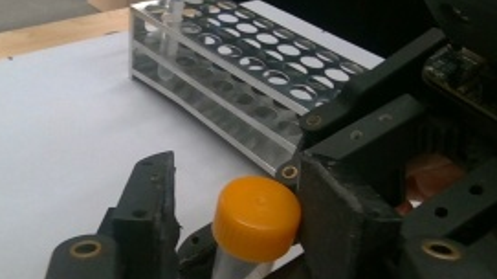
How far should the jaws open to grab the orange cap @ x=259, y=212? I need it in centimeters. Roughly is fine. 2 cm
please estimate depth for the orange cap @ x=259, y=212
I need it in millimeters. 99 mm
